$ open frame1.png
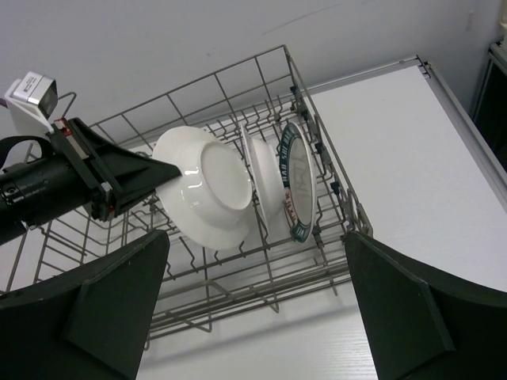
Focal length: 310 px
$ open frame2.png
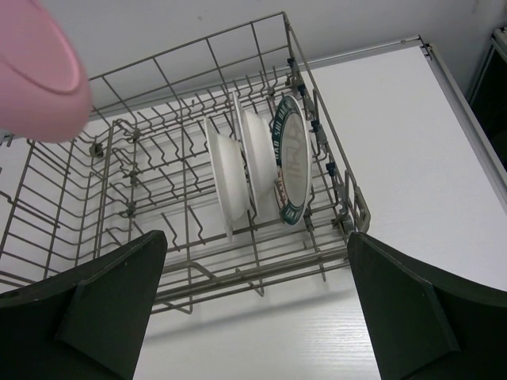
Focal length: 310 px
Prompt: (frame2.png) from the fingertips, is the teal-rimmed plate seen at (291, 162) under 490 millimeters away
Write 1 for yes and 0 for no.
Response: 1

